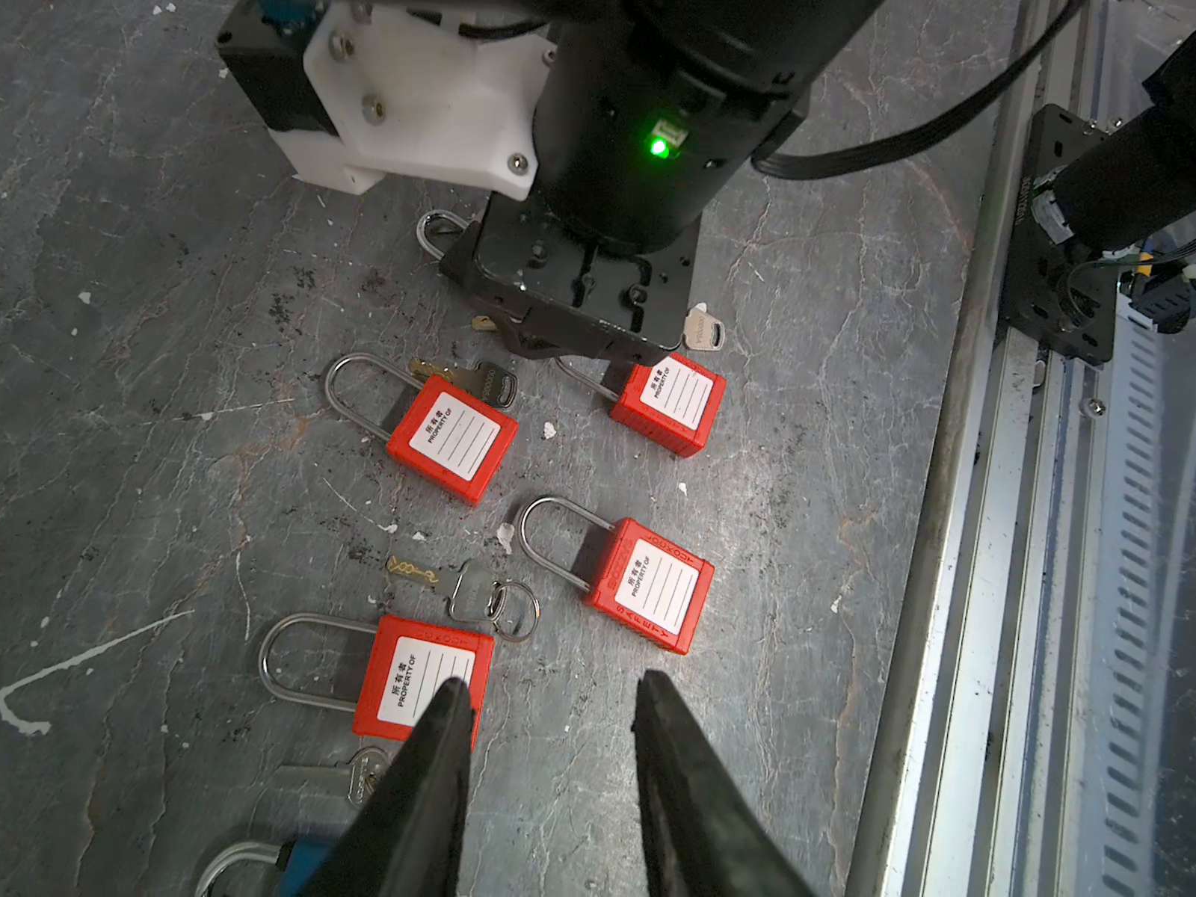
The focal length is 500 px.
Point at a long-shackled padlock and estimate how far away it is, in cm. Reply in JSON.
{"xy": [453, 437], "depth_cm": 21.8}
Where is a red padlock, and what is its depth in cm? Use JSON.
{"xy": [418, 652], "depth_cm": 19.1}
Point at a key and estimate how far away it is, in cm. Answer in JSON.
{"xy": [348, 780], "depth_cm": 19.2}
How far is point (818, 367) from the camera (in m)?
0.285
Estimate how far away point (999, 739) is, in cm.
24.3
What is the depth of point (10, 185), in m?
0.238
